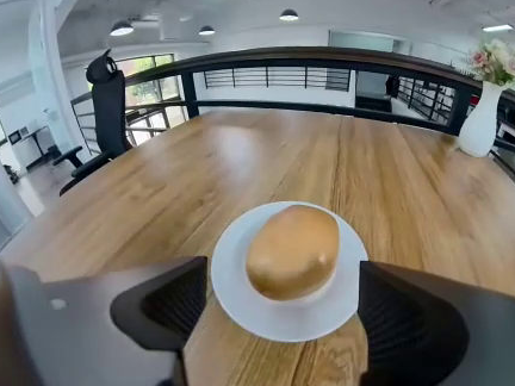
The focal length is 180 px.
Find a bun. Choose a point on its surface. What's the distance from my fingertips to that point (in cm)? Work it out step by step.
Where the fingertips would meet: pixel (269, 257), depth ~ 10.7 cm
Bun: pixel (291, 251), depth ~ 12.4 cm
Ahead = object depth - fingertip depth = 12.4 - 10.7 = 1.7 cm
Right of the fingertips ~ 1.5 cm
Down from the fingertips ~ 0.4 cm
Straight-line distance = sqrt(ahead**2 + right**2 + down**2) = sqrt(1.7**2 + 1.5**2 + 0.4**2) = 2.3 cm
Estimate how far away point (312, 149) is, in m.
0.382
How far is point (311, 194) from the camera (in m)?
0.261
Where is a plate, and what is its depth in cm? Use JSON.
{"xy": [291, 325], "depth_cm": 11.8}
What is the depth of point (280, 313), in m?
0.127
